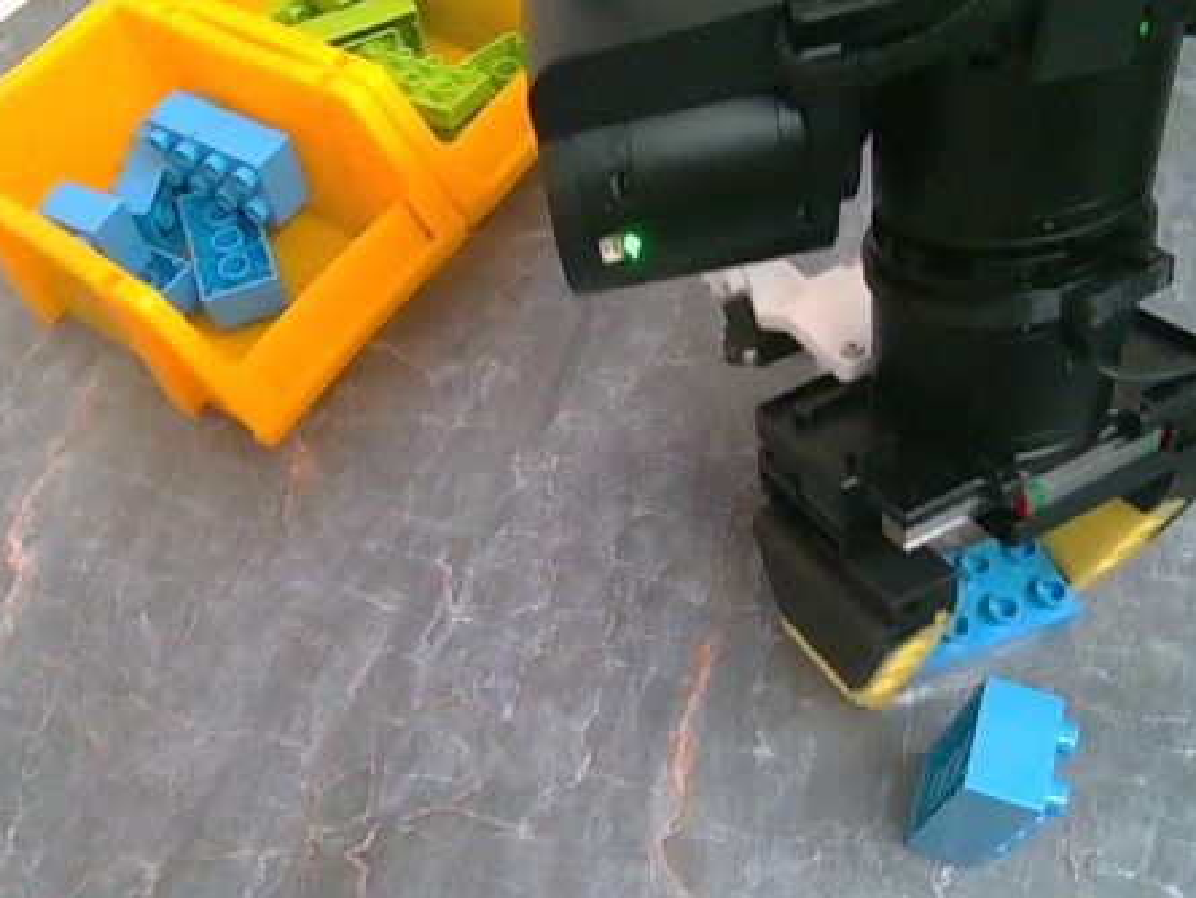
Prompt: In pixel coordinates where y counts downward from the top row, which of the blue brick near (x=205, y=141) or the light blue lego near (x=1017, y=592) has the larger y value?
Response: The light blue lego.

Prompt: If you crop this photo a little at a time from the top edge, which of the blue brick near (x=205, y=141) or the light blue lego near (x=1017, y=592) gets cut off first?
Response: The blue brick.

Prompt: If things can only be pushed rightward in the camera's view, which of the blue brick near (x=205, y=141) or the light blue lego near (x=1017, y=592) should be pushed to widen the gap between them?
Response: The light blue lego.

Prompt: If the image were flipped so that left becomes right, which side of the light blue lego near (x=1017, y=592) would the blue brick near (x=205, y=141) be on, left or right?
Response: Right.

